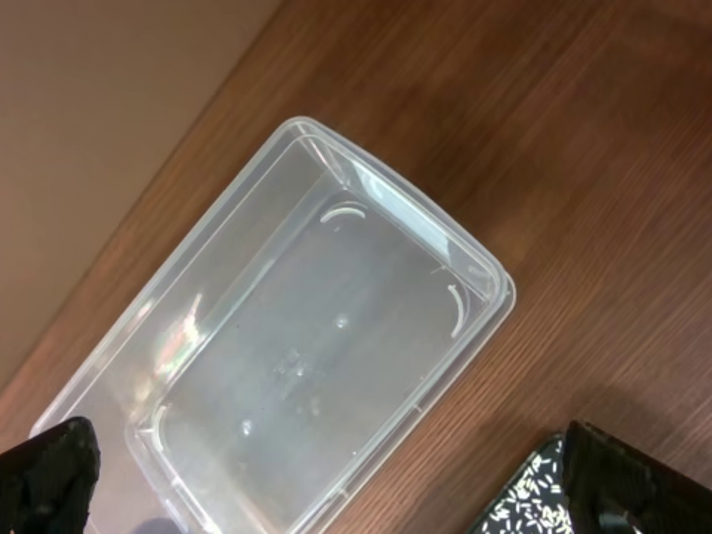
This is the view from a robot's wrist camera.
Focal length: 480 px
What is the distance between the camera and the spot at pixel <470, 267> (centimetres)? About 31 cm.
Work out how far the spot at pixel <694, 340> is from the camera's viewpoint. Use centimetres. About 32 cm.
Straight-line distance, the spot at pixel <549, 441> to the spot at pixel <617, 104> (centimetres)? About 25 cm.
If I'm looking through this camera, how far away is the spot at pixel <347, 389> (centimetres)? About 38 cm.
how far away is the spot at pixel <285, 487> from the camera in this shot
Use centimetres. About 38 cm.
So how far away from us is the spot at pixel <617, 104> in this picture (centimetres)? About 36 cm.
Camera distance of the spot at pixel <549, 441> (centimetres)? About 33 cm.
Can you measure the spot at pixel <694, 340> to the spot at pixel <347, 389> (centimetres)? About 24 cm.
